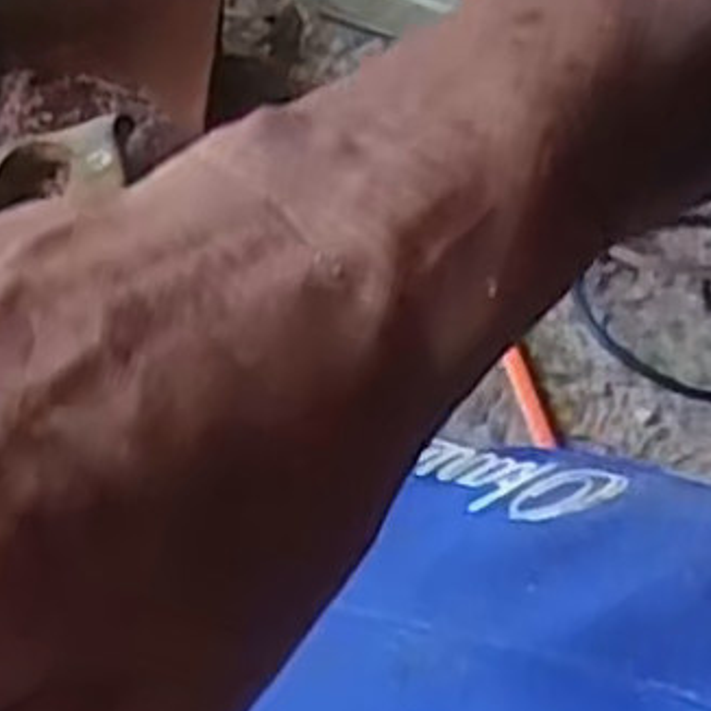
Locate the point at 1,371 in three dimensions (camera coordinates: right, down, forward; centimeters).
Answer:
(-4.4, 0.2, 17.5)

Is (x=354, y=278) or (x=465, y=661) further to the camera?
(x=465, y=661)

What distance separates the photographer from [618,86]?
241 millimetres

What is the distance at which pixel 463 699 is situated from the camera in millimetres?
480

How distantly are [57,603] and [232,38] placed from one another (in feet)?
2.489

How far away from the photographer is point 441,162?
21.8 centimetres

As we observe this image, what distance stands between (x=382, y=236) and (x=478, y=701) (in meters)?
0.304

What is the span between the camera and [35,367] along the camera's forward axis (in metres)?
0.177

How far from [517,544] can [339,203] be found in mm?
302

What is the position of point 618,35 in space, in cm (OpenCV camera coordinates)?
(4.4, -5.4, 24.6)

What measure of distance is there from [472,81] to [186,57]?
58.5 centimetres

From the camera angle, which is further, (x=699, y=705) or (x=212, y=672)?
(x=699, y=705)

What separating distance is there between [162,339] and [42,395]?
0.019m

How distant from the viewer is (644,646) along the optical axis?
18.38 inches

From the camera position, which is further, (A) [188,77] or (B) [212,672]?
(A) [188,77]

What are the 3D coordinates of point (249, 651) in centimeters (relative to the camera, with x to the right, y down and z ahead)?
(-1.4, 3.9, 19.0)

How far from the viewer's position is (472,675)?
47.8cm

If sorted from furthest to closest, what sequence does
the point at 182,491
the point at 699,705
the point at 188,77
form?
the point at 188,77, the point at 699,705, the point at 182,491

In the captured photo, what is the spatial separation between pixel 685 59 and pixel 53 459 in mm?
142

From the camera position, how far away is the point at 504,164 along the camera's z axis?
0.721 feet

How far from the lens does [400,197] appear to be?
212mm

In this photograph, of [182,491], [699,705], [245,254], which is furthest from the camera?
[699,705]

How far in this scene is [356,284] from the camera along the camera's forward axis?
0.202m
